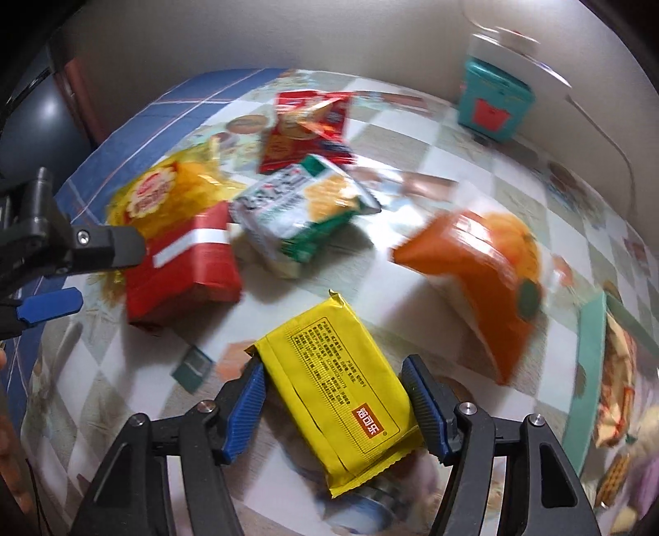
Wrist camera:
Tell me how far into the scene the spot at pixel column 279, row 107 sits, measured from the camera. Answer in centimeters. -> 17.3 centimeters.
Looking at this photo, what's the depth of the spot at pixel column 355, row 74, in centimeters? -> 27.7 centimeters.
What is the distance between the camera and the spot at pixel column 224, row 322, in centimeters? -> 13.3 centimeters.
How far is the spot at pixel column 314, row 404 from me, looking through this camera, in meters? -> 0.096 meters.
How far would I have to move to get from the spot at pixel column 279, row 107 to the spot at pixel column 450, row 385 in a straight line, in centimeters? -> 24.1 centimeters.
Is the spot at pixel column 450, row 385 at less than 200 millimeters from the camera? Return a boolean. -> True
